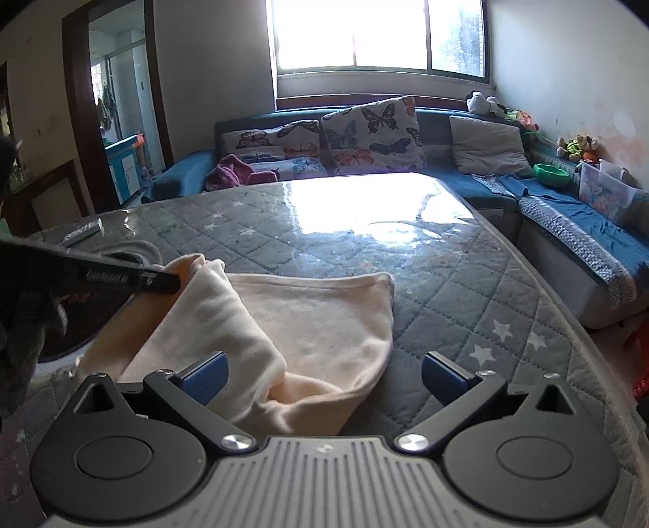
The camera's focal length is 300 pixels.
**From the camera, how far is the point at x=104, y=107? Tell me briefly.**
Roughly 2.44 meters from the viewpoint.

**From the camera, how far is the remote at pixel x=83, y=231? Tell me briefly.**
Roughly 0.48 meters from the viewpoint.

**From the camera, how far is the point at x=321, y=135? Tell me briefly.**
Roughly 1.68 meters from the viewpoint.

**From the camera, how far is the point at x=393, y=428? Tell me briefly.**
Roughly 0.18 meters from the viewpoint.

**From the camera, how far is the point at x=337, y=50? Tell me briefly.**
Roughly 2.09 meters from the viewpoint.

